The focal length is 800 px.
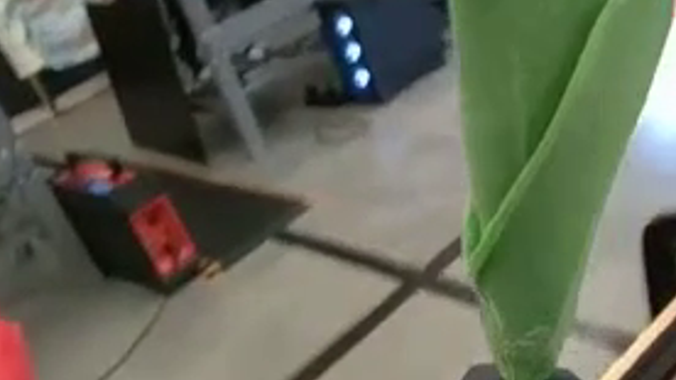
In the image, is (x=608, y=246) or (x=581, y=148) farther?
(x=608, y=246)

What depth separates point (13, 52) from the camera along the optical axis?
17.454 feet

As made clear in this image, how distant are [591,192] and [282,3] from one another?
348.0 centimetres

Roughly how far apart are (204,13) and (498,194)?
334.1 centimetres

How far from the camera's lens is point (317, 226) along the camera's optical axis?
282.9 cm

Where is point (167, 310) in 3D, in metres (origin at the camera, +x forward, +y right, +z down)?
(2.644, -0.542, 0.394)

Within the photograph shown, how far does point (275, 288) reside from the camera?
2.542 m

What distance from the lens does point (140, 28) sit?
364.2 cm

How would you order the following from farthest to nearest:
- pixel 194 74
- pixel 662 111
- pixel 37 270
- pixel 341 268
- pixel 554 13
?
1. pixel 194 74
2. pixel 37 270
3. pixel 662 111
4. pixel 341 268
5. pixel 554 13

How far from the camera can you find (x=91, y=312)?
2818 millimetres

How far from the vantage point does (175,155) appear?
3950mm

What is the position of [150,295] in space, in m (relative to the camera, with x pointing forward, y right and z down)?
(2.785, -0.626, 0.363)

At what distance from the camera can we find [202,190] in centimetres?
346.3

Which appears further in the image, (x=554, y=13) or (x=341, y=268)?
(x=341, y=268)

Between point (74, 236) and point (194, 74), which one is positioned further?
point (194, 74)

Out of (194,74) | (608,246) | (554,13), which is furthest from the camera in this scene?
(194,74)

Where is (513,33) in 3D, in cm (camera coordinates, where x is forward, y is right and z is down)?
(9.8, 2.2, -1.9)

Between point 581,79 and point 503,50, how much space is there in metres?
0.010

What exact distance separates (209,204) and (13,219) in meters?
0.721

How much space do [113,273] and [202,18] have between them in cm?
108.1

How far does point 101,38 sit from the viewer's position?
3.993m

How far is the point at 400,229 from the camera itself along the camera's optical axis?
8.569 feet

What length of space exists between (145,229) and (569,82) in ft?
8.674
